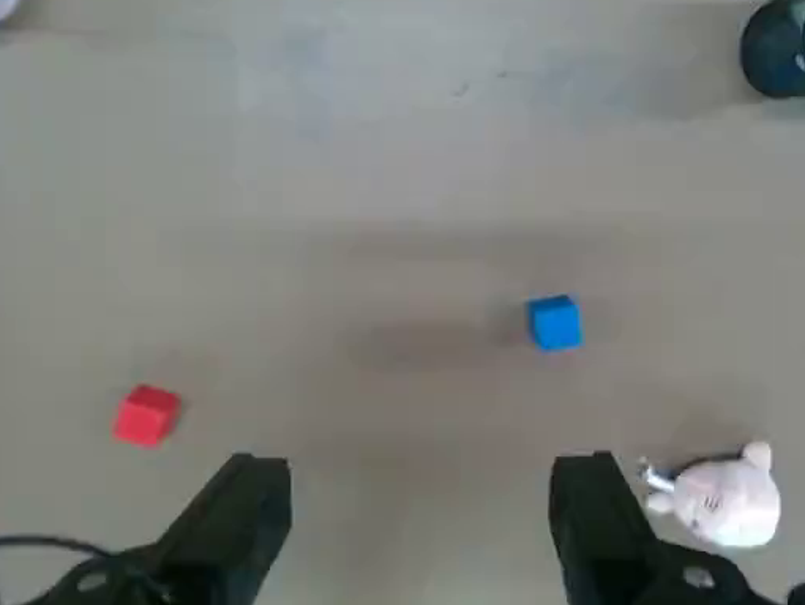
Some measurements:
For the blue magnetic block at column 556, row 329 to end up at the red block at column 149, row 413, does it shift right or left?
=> Left.
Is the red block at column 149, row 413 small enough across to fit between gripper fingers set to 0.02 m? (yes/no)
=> No.
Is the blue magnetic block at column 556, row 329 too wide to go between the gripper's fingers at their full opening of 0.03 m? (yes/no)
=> Yes.
